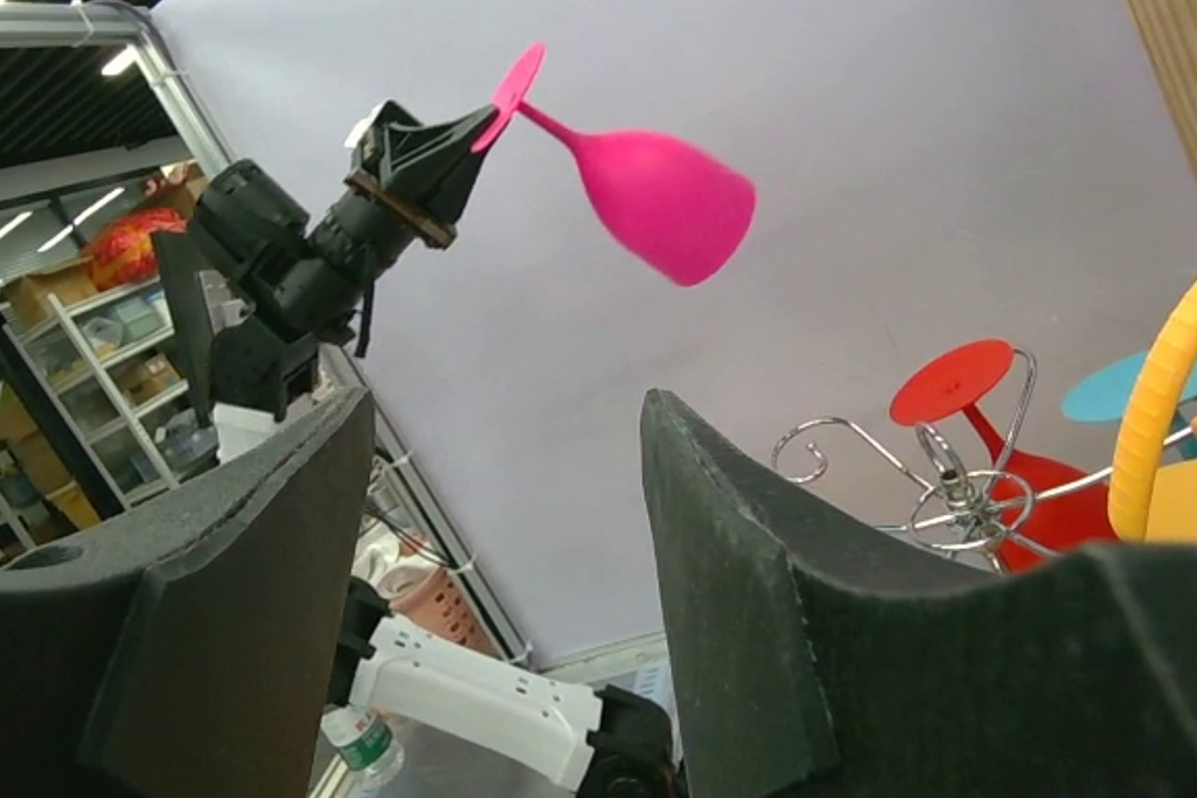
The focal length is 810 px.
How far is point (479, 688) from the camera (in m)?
0.633
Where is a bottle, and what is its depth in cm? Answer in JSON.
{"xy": [360, 734], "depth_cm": 95.5}
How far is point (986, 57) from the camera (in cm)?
68.9
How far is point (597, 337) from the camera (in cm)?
87.7
